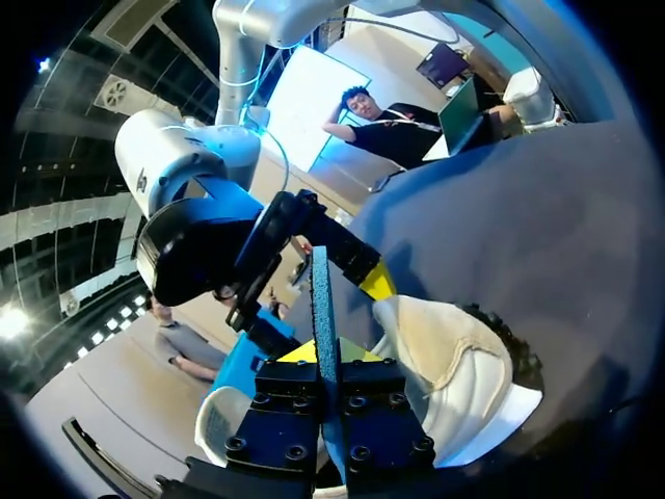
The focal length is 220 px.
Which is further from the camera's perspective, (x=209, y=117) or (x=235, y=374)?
(x=209, y=117)

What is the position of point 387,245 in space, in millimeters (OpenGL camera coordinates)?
(120, 18, -458)

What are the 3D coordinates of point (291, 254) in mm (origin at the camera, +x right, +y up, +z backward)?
(-424, 3, -2348)

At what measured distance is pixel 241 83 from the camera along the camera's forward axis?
0.37 meters

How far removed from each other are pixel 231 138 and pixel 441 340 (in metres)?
0.32

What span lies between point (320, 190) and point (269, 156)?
2.137 ft

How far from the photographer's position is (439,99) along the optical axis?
172.7cm

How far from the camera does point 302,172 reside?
206.9cm

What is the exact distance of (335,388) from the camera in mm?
74

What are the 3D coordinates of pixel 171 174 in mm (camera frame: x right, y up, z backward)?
(-131, 66, -138)

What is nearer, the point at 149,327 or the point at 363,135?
the point at 363,135

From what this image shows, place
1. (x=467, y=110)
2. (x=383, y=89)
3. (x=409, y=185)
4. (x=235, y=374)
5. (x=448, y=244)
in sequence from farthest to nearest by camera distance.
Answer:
1. (x=383, y=89)
2. (x=467, y=110)
3. (x=409, y=185)
4. (x=235, y=374)
5. (x=448, y=244)

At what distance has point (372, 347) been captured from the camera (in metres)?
0.28

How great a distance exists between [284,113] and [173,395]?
258.7 centimetres

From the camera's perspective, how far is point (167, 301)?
10.5 centimetres

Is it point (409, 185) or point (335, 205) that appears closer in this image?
point (409, 185)

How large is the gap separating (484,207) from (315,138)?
5.815 ft

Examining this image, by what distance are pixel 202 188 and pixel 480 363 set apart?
0.637 ft

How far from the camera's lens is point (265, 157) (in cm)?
206.8

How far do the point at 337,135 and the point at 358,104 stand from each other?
253 millimetres

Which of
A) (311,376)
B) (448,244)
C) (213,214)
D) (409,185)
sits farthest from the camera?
(409,185)

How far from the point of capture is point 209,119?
329.9 cm

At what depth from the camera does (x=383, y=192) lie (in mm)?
767
